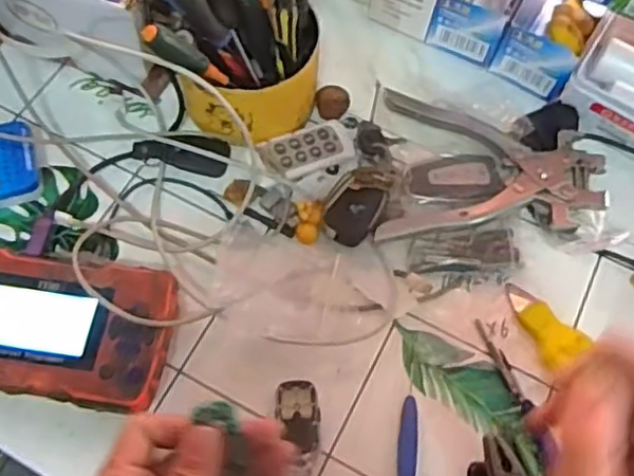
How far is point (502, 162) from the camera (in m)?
0.524
